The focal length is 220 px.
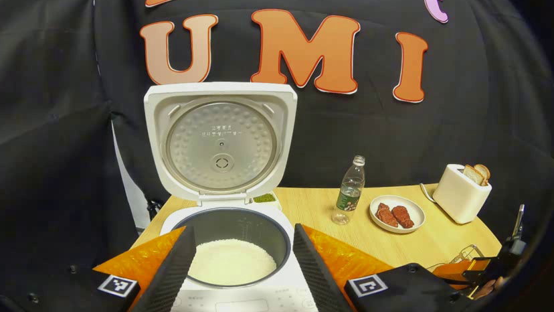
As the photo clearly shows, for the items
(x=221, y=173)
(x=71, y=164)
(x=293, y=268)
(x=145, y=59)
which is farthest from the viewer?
(x=145, y=59)

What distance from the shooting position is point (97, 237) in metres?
0.633

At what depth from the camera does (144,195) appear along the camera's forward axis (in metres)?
0.951

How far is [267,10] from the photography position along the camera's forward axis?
0.529m

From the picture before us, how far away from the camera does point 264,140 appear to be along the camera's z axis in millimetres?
364

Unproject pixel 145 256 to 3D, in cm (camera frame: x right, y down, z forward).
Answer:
(-6.9, 6.5, 8.9)

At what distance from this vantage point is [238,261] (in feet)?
1.274

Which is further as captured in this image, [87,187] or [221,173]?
[87,187]

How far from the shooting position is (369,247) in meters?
0.475

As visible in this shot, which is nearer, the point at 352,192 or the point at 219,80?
the point at 352,192

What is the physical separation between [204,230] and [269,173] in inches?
7.70

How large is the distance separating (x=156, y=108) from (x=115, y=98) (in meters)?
0.692

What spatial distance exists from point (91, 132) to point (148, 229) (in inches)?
20.27

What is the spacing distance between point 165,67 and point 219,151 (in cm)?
56.1

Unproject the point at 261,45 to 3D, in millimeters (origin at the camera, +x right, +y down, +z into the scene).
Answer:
(-37, -391, 590)

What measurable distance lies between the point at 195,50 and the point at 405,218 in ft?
3.010

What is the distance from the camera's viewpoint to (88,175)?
23.73 inches

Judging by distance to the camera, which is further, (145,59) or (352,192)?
(145,59)

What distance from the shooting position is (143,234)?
0.466 m

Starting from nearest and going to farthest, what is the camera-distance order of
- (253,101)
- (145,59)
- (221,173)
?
(253,101)
(221,173)
(145,59)

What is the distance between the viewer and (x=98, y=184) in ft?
2.184

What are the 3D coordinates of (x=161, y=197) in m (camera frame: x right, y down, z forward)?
(-0.598, 0.257, 0.991)

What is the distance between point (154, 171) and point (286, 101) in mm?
861
